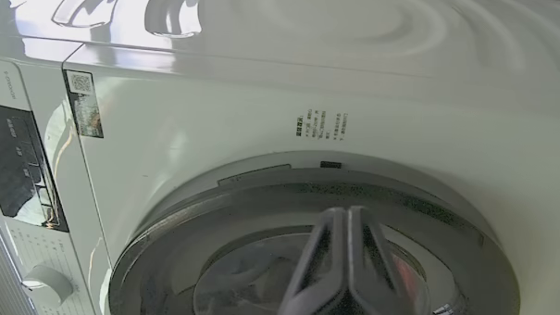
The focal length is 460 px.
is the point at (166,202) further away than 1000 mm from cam no
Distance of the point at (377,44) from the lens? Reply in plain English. The point at (377,44) is at a depth of 519 mm.
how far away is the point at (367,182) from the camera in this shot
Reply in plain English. The distance from the camera to the point at (367,182) is 413 mm.
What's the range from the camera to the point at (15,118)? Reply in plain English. Measured from the camera, the point at (15,118) is 463 mm away.
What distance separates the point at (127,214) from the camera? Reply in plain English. The point at (127,214) appears at a camera distance of 514 mm.
